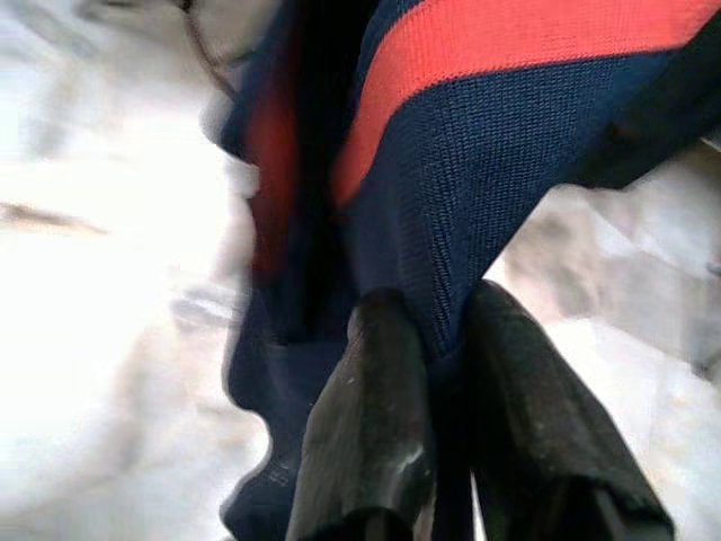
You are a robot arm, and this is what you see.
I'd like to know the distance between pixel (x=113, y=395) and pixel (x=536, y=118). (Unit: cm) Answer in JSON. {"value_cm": 85.1}
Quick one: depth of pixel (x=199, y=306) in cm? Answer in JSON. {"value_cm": 85.9}
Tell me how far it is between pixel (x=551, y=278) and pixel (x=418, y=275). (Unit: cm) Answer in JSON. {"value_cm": 112.6}
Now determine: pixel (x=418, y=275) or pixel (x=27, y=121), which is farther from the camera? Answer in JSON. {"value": "pixel (x=27, y=121)"}
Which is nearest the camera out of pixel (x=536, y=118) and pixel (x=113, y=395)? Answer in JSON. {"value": "pixel (x=536, y=118)"}
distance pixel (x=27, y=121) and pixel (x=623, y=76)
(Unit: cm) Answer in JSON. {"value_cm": 115.1}
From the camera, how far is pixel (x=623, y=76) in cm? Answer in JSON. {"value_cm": 7.5}
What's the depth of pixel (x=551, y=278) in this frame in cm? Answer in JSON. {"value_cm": 110.9}
